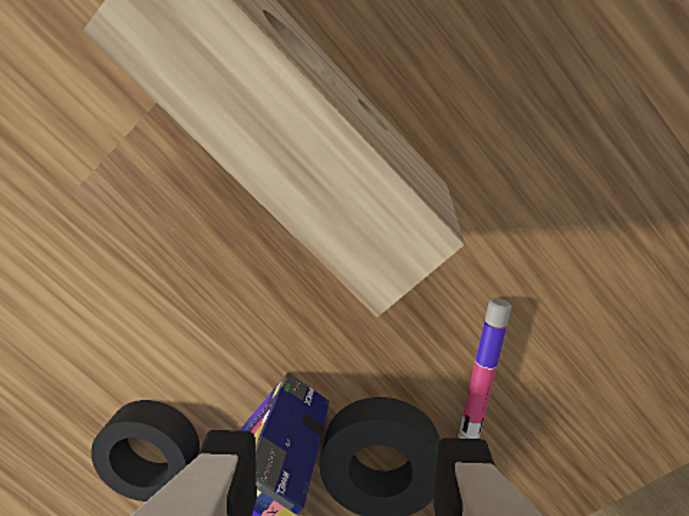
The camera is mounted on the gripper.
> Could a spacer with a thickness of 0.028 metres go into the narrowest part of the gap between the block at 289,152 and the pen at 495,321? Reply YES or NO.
YES.
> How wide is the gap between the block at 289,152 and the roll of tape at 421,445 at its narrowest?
~0.085 metres.
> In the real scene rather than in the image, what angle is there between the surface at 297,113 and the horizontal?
~0°.
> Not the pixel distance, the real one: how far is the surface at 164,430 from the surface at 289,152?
~0.188 metres.
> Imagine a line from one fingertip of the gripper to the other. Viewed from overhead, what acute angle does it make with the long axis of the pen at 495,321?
~85°.
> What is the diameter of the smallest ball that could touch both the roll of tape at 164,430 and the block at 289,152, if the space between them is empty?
~0.151 metres.
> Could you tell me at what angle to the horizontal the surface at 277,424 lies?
~90°.
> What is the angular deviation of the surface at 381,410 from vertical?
~0°.
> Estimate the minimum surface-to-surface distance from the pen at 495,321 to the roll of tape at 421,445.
~0.006 metres.
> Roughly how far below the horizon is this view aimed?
~69°.
